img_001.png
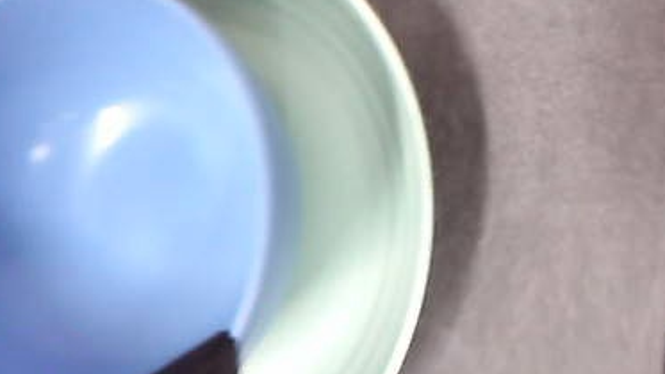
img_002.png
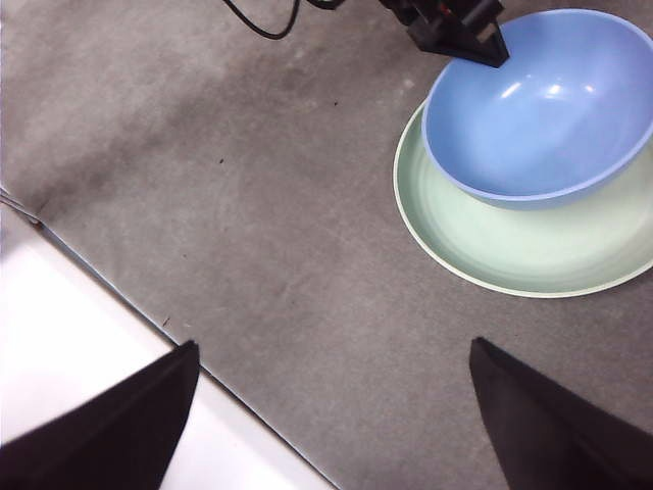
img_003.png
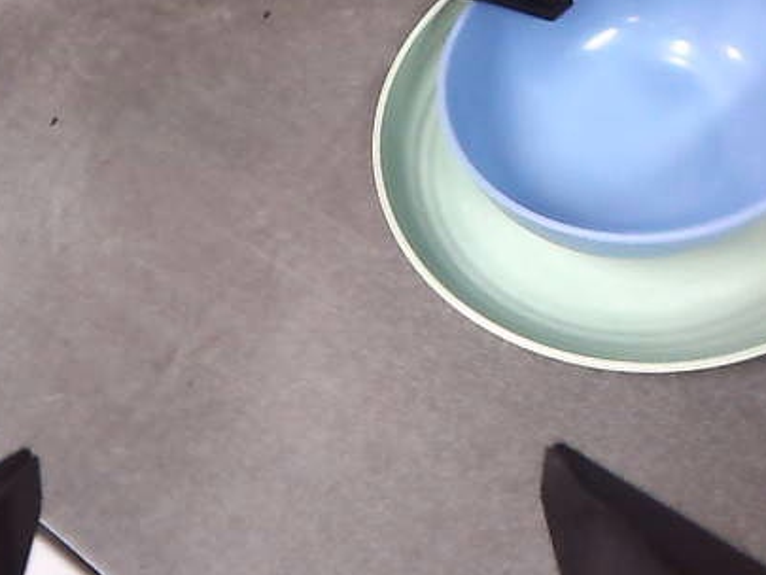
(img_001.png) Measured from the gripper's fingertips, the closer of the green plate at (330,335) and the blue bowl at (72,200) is the green plate.
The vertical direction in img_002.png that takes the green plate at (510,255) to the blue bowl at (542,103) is up.
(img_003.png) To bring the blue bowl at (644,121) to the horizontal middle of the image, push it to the left.
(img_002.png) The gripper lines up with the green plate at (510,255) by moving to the right.
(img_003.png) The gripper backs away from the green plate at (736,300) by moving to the left.
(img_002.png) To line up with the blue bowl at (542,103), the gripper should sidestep right.
